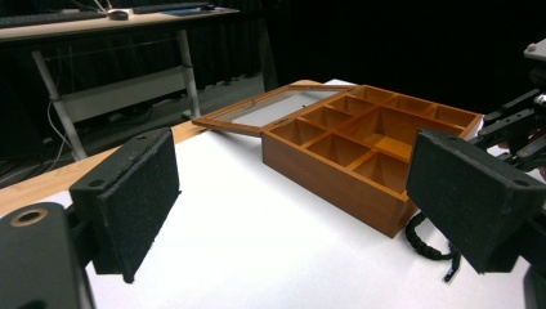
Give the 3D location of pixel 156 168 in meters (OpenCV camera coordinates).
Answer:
(-0.037, 0.004, 0.088)

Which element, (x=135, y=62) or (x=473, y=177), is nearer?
(x=473, y=177)

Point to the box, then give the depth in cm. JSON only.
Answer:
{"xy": [329, 177], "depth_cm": 31.1}

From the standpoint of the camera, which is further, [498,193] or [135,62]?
[135,62]

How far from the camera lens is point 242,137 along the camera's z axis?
1.524 feet

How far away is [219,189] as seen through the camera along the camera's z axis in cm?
35.2

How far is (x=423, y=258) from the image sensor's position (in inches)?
10.21

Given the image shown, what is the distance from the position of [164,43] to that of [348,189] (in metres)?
2.117

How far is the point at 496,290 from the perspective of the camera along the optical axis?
0.760 ft

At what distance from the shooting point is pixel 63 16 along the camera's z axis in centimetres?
120.0

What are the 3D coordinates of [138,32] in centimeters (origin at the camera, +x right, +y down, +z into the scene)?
(-51.3, -46.5, 105.8)

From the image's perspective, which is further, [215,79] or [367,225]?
[215,79]

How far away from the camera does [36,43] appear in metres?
0.863

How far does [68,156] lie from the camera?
161.1 cm

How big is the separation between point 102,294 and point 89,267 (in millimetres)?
37

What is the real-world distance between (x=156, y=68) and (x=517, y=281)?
2.234 m

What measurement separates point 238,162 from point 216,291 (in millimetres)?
195

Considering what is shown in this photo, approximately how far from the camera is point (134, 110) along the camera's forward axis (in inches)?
81.79
